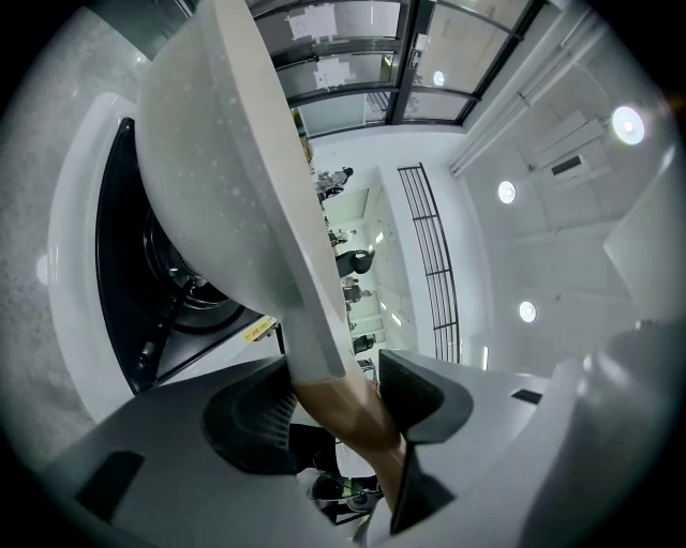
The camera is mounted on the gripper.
Which of the spot at (x=250, y=314) and the spot at (x=434, y=212) is the camera farther from?
Answer: the spot at (x=434, y=212)
Is the separation between the spot at (x=482, y=317) and the camera under 8.5 meters? True or false?
Answer: true
Estimate the distance that separates the spot at (x=482, y=317) and the spot at (x=430, y=307).
Answer: 1.83 meters
